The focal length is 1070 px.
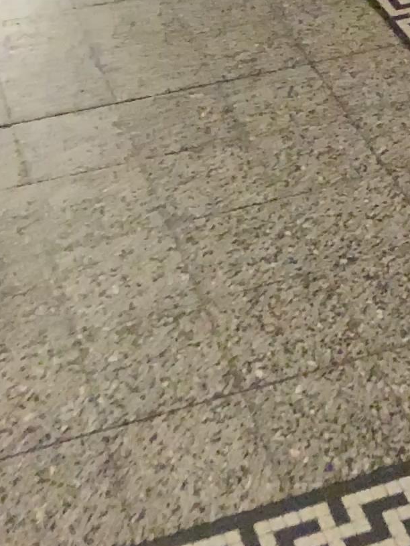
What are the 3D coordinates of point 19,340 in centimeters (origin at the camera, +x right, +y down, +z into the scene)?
(-28, 10, 163)

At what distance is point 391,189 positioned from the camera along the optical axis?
6.02 ft

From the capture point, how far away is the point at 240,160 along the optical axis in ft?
6.35

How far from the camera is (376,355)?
1543 millimetres

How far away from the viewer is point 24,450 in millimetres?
1474

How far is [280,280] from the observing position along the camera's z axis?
66.2 inches

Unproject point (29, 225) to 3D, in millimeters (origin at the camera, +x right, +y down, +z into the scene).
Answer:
(-297, -81, 1842)

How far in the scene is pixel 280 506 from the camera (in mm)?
1363

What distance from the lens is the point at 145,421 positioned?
1.49 m

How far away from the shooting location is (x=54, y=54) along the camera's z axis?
227 cm

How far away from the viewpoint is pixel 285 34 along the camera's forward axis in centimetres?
227
